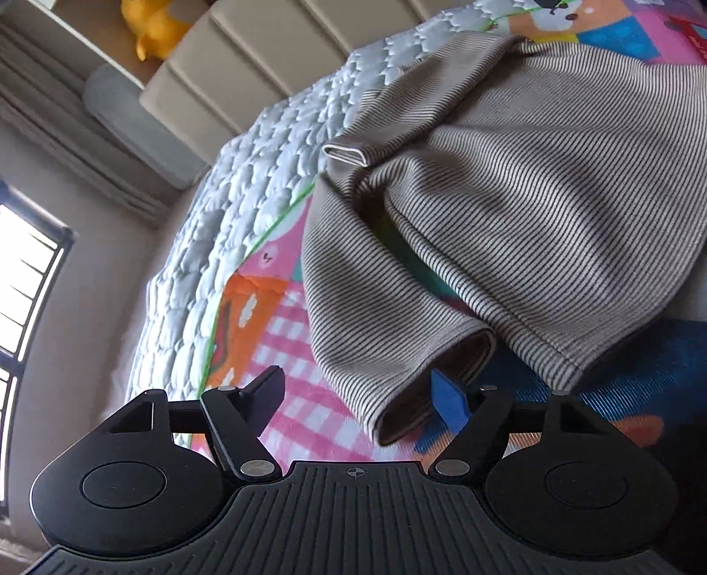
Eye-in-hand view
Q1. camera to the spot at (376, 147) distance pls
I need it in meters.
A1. It's about 0.286 meters away.

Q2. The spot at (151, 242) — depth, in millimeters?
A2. 1346 millimeters or so.

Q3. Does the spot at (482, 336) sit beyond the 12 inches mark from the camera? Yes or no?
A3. no

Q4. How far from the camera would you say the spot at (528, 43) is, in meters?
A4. Somewhere near 0.253 meters.

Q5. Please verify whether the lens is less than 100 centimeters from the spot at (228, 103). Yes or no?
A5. yes

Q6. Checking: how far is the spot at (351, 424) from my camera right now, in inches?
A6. It's 7.3 inches away.

